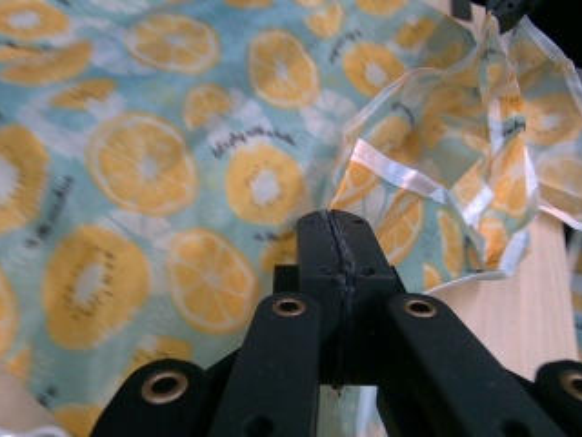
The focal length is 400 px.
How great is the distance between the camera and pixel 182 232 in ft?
0.624

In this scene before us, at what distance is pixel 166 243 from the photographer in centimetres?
18.6

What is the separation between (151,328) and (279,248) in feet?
0.223

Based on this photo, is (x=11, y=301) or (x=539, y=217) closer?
(x=11, y=301)

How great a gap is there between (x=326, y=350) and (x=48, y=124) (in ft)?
0.611

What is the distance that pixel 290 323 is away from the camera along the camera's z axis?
6.8 cm

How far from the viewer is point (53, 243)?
6.99 inches

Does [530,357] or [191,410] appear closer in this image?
[191,410]

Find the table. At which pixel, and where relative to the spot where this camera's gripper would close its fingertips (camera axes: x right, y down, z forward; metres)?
[528,308], offset (0.126, 0.044, 0.111)

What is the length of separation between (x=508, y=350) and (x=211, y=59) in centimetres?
23.6

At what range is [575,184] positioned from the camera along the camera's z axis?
264mm

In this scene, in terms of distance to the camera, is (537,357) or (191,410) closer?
(191,410)

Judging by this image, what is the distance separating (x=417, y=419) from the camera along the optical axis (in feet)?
0.213

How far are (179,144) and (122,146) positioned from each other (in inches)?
1.09

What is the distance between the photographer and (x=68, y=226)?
179 millimetres

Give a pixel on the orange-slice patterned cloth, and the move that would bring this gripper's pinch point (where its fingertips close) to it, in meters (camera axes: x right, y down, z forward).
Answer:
(137, 155), offset (-0.089, -0.039, 0.087)

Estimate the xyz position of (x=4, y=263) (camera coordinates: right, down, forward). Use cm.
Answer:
(-12.5, 1.9, 17.2)

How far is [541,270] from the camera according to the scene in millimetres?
240

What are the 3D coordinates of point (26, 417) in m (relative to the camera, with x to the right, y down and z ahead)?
(-0.109, 0.082, 0.162)
